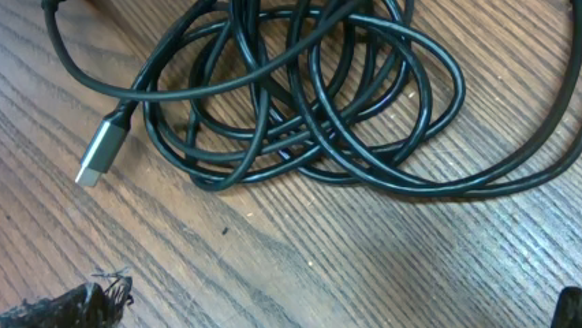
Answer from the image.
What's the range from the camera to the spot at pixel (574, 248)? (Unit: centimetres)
15.2
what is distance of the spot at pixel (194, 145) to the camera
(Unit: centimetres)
20.1
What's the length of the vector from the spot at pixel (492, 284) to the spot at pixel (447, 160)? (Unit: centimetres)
4.9
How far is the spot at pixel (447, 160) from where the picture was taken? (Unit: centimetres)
17.1
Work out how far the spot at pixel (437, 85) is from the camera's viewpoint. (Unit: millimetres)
178
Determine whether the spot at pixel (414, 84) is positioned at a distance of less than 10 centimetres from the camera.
no
